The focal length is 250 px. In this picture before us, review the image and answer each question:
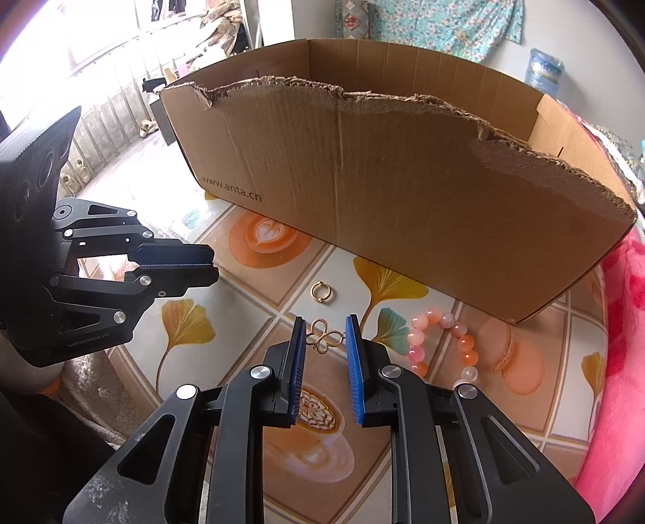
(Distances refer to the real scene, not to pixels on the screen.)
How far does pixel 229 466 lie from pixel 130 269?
20.7 centimetres

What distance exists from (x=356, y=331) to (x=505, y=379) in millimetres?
106

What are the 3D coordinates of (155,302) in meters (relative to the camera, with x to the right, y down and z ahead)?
(-0.133, 0.028, 0.153)

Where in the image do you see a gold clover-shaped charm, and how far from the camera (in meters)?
[325,340], 0.138 meters

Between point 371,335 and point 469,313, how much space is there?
66 millimetres

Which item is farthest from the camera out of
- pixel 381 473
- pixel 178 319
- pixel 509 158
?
pixel 178 319

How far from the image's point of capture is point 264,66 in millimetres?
201

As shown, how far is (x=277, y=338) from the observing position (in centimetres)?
14.0

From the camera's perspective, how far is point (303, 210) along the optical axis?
0.159 meters

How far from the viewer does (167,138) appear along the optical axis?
109.2 centimetres

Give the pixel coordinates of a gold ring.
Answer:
(321, 290)

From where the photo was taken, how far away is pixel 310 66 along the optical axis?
0.255 metres

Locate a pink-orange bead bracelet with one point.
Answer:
(443,342)

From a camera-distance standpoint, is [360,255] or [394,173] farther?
[360,255]

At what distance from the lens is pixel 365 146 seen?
0.096 metres

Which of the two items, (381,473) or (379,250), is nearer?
(381,473)

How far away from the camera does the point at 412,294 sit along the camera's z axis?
0.494ft

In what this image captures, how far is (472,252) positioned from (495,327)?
65 mm

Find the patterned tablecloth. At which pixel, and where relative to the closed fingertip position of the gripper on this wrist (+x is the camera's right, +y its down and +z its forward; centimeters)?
(258, 322), offset (-4.5, -0.1, 1.6)

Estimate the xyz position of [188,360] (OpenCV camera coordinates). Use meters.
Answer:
(-0.090, 0.061, 0.131)

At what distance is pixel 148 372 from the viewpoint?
12.4 cm

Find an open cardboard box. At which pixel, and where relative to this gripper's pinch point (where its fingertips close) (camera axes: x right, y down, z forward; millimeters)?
(403,202), offset (33, -66, -19)
